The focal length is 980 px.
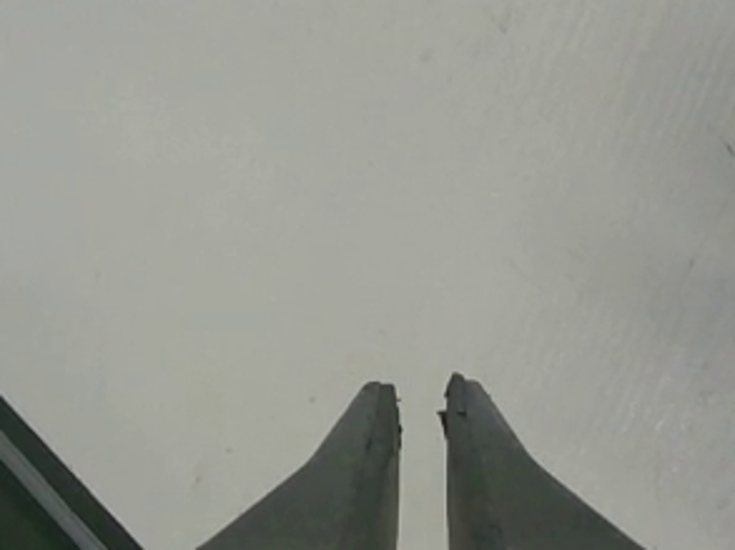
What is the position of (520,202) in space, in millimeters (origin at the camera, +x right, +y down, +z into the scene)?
(39, -19, 249)

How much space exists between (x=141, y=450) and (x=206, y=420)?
4.1 cm

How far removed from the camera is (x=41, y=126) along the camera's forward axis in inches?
14.92

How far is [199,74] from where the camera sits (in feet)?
1.048

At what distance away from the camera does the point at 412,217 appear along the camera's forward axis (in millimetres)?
271

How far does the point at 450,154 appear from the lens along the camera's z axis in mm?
261

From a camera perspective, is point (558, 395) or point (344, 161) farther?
point (344, 161)

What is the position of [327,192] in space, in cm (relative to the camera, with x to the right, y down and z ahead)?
(-1.1, -2.4, 29.0)

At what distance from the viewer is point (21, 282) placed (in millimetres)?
400

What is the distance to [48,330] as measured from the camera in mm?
391

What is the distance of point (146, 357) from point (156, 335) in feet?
0.037

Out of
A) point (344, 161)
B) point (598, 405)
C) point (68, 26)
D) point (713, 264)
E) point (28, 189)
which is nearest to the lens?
point (713, 264)

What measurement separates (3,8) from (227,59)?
5.00 inches

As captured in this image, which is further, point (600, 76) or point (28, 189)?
point (28, 189)

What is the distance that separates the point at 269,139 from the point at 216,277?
0.052 meters

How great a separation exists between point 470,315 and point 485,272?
0.042 ft

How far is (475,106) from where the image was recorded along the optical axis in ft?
0.835

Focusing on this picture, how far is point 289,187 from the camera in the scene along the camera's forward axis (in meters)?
0.300

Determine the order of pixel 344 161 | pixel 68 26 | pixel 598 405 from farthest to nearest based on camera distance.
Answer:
pixel 68 26
pixel 344 161
pixel 598 405

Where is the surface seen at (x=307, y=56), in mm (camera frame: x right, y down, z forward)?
(-17, -64, 289)

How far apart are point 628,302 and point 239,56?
0.147 metres

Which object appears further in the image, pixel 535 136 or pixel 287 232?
pixel 287 232

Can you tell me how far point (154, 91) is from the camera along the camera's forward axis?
334mm
